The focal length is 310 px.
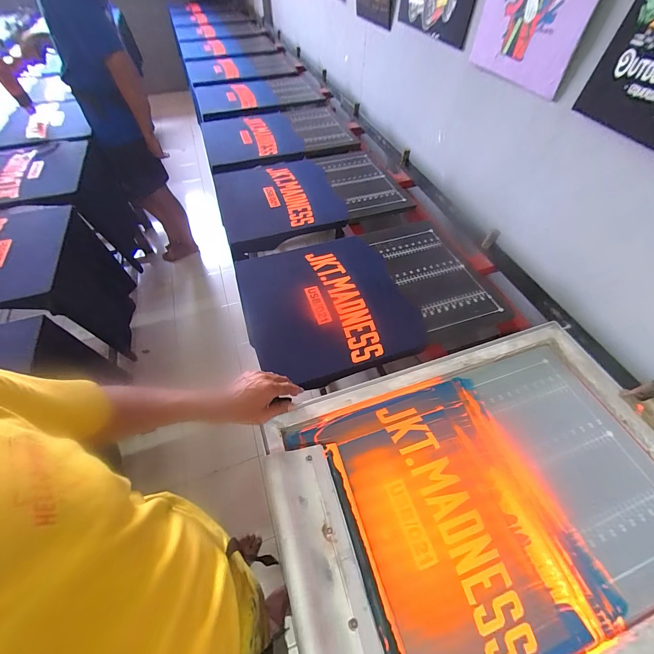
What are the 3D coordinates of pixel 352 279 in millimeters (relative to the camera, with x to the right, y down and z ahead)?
(66, -121, 779)

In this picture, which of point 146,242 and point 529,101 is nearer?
point 529,101

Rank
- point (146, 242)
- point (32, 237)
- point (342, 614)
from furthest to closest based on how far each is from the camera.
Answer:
point (146, 242) → point (32, 237) → point (342, 614)

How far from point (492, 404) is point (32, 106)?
6.174 ft

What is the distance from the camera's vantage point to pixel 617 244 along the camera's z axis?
0.723m

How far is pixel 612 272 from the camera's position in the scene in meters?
0.749

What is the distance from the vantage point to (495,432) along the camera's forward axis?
0.557m

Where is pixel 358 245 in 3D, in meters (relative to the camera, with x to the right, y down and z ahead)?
(0.086, -0.227, 0.849)

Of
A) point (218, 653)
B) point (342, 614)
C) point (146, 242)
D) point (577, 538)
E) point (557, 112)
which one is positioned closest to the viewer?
point (218, 653)

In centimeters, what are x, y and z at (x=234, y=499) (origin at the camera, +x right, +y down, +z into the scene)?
(-35.2, 65.9, 116.7)

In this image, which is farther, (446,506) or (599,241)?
(599,241)

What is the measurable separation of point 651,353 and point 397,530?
0.749 m

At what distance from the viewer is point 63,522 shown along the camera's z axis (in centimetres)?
20.5

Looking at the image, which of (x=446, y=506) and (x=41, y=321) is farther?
(x=41, y=321)

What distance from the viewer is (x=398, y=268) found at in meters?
0.801

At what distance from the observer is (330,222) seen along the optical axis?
939 mm

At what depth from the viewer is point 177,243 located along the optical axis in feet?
6.115

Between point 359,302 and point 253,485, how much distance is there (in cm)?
90.2

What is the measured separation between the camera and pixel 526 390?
23.87 inches

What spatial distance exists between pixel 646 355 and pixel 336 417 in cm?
77.2

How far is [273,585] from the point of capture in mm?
1044

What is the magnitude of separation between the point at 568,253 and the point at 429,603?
2.831 ft
